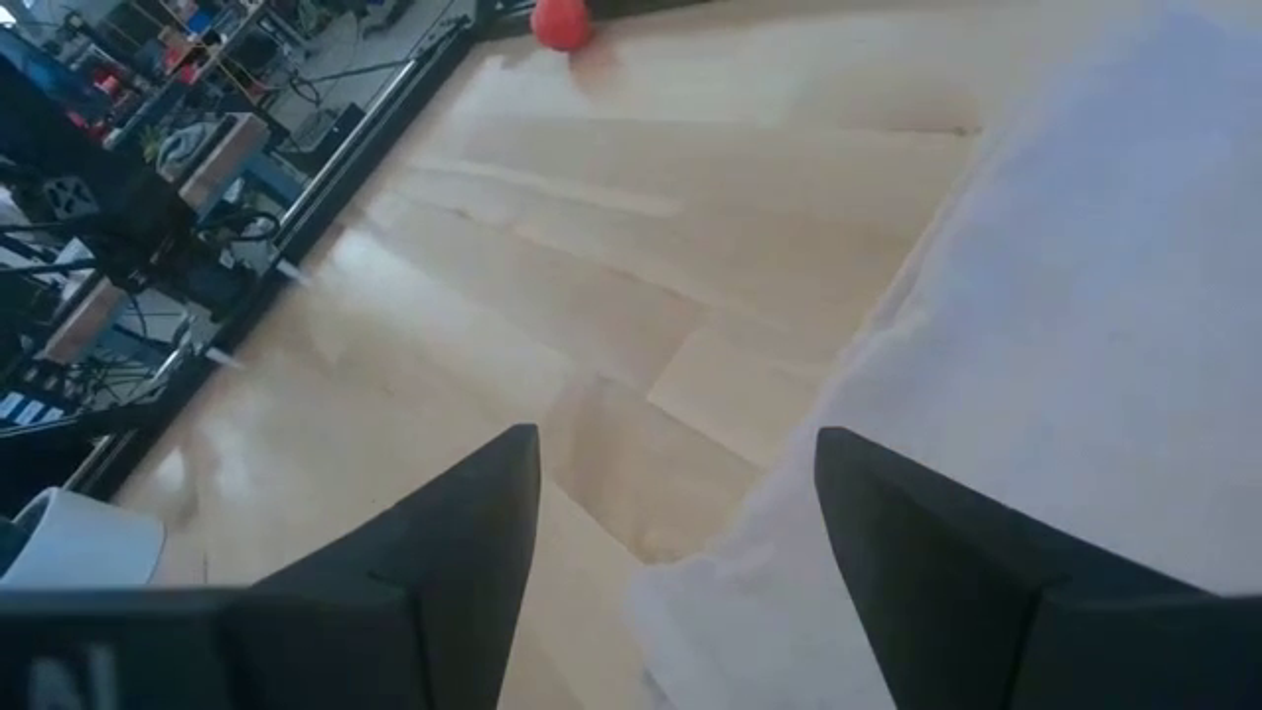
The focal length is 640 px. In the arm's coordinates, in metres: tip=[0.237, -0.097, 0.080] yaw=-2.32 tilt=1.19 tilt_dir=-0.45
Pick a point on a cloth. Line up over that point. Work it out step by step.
Cloth: at (1065, 338)
Where the gripper would land: (878, 610)
Error right in the image ≈ 0.065 m
Error up in the image ≈ 0.050 m
Image right, in the arm's axes = (cos(yaw), sin(yaw)) = (cos(-2.32), sin(-2.32)) = (-0.681, -0.732)
Image up, in the arm's axes = (-sin(yaw), cos(yaw)) = (0.732, -0.681)
Move = error right * image right + error up * image up = 0.065 * (-0.681, -0.732) + 0.050 * (0.732, -0.681) = (-0.008, -0.082) m
New position = tip + move = (0.237, -0.097) + (-0.008, -0.082) = (0.229, -0.179) m
Length of the move = sqrt((-0.008)^2 + (-0.082)^2) = 0.082 m
Lined up already (within 0.02 m)? 0.082 >= 0.02, so no
